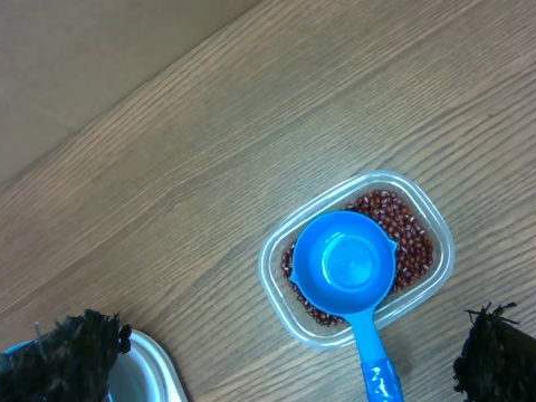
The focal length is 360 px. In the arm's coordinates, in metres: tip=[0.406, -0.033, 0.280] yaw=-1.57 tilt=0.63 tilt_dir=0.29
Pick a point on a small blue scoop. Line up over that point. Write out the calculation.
Small blue scoop: at (344, 252)
Spot straight below the gripper: (350, 284)
Offset right in the image ≈ -0.005 m
Offset up in the image ≈ 0.028 m
Image right, in the arm's axes = (cos(yaw), sin(yaw)) = (cos(-1.57), sin(-1.57)) = (0.001, -1.000)
Image up, in the arm's axes = (-sin(yaw), cos(yaw)) = (1.000, 0.001)
Move = offset right * image right + offset up * image up = -0.005 * (0.001, -1.000) + 0.028 * (1.000, 0.001) = (0.028, 0.005) m
New position = tip + move = (0.406, -0.033) + (0.028, 0.005) = (0.434, -0.028) m
Length of the move = sqrt(0.028^2 + 0.005^2) = 0.028 m
Lined up before moving (within 0.02 m)? 0.028 >= 0.02, so no
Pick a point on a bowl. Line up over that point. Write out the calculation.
Bowl: at (318, 336)
Spot straight below the gripper: (350, 284)
Offset right in the image ≈ -0.026 m
Offset up in the image ≈ -0.042 m
Image right, in the arm's axes = (cos(yaw), sin(yaw)) = (cos(-1.57), sin(-1.57)) = (0.001, -1.000)
Image up, in the arm's axes = (-sin(yaw), cos(yaw)) = (1.000, 0.001)
Move = offset right * image right + offset up * image up = -0.026 * (0.001, -1.000) + (-0.042) * (1.000, 0.001) = (-0.042, 0.026) m
New position = tip + move = (0.406, -0.033) + (-0.042, 0.026) = (0.364, -0.007) m
Length of the move = sqrt((-0.042)^2 + 0.026^2) = 0.049 m
Lined up before moving (within 0.02 m)? 0.049 >= 0.02, so no
